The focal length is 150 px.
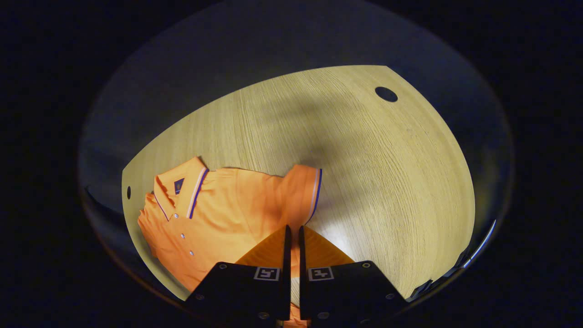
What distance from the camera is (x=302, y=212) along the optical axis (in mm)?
149

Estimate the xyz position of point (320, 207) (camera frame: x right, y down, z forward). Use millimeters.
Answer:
(37, 60, 185)

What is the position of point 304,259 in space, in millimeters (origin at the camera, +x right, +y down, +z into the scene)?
(8, 69, 79)

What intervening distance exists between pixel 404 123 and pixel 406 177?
119 mm

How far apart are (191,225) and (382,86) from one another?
19.74 inches

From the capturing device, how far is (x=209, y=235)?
0.611 feet

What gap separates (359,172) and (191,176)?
0.28m

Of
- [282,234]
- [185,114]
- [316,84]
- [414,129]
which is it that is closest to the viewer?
[282,234]

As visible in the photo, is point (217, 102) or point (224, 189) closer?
point (224, 189)

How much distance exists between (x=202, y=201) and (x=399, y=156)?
1.091 feet

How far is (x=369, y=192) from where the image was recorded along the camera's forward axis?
18.1 cm

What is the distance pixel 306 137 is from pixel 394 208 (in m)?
0.18

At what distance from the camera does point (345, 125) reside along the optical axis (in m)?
0.22

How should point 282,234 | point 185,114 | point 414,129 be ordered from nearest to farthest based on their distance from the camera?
point 282,234, point 414,129, point 185,114

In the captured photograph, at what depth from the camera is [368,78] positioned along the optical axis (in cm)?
24.7

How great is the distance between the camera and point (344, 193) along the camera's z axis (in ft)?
0.61

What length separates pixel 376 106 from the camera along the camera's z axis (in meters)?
0.22

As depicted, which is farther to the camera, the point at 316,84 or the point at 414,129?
the point at 316,84

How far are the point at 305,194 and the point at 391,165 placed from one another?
14.6 cm

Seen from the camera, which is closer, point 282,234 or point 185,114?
point 282,234

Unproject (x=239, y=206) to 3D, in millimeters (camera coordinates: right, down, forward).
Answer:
(-79, 65, 201)

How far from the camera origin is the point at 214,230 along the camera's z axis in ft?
0.62

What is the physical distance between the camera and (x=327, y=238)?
0.17 m
